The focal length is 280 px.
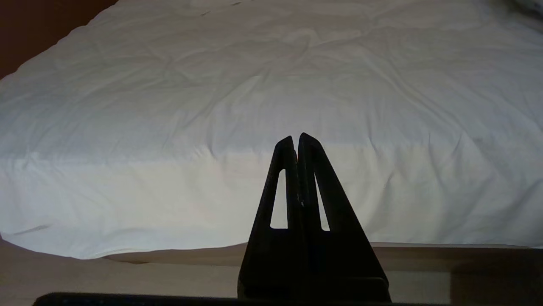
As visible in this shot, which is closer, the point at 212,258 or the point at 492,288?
the point at 492,288

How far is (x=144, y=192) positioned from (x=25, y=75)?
51.2cm

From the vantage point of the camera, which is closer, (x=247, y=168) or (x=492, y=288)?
(x=247, y=168)

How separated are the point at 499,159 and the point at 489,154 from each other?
0.043ft

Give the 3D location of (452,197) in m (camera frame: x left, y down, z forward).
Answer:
(-0.260, 0.058, 0.399)

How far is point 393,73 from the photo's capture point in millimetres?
432

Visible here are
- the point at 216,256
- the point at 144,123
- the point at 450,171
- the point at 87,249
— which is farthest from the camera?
the point at 216,256

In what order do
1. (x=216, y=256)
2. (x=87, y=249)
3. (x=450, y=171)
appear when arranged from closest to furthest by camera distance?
1. (x=450, y=171)
2. (x=87, y=249)
3. (x=216, y=256)

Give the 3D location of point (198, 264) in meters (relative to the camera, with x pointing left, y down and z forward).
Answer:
(0.227, 0.327, 0.847)

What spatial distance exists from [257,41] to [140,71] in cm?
26.0

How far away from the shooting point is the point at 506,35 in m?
0.463

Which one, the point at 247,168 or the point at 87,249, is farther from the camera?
the point at 87,249

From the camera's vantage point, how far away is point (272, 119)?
41.3cm

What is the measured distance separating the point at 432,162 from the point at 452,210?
0.330 ft

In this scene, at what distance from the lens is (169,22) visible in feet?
2.665

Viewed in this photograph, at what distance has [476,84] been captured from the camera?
1.250 feet

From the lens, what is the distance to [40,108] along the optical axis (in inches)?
21.34

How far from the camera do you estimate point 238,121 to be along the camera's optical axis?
0.425 metres

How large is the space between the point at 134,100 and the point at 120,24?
1.746 feet

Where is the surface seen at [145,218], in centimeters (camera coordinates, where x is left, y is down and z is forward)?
(24.5, 11.7, 53.4)

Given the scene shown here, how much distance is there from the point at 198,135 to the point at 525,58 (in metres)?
0.496

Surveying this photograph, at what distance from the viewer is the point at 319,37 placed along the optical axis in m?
0.574

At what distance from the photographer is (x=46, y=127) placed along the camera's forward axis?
0.505m
